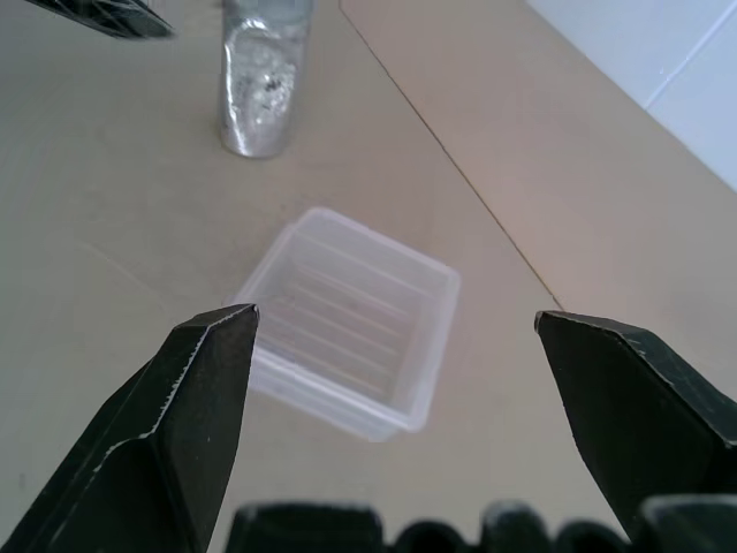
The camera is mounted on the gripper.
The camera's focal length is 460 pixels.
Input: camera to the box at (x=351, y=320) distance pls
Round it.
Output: approx. 0.28 m
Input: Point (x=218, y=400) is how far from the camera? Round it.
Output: approx. 0.08 m
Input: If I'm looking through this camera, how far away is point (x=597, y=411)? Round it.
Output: approx. 0.08 m
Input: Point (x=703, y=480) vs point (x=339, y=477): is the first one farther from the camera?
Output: no
